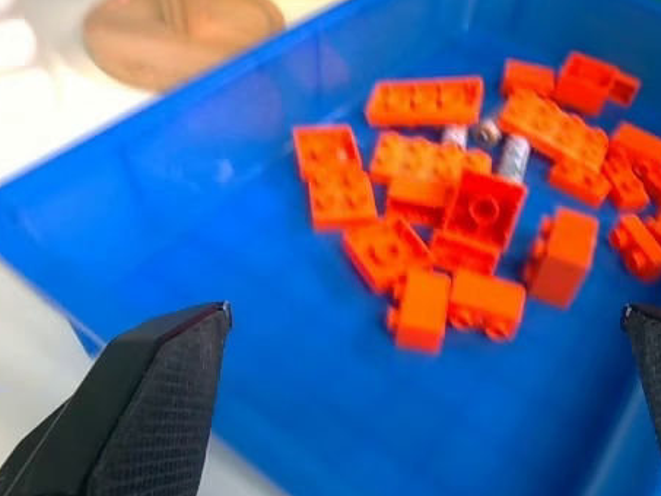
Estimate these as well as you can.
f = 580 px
> does the point at (148, 349) sit closer to the lens than the point at (458, 72) does
Reply YES or NO.
YES.
> Which is the more faraway one, the point at (66, 57) or the point at (237, 204)?
The point at (66, 57).
> Pick the nearer of the point at (168, 251) and the point at (470, 29).
The point at (168, 251).
> Less than 32 centimetres from the camera: is that where the point at (215, 88) is? Reply YES or NO.
YES.
> Any idea how far the point at (168, 251) is from the point at (148, 349)? A rough figure will do.
19 centimetres.
> Kindly provide the distance between the point at (215, 88) and the point at (470, 29). A rough figure will do.
23 centimetres.
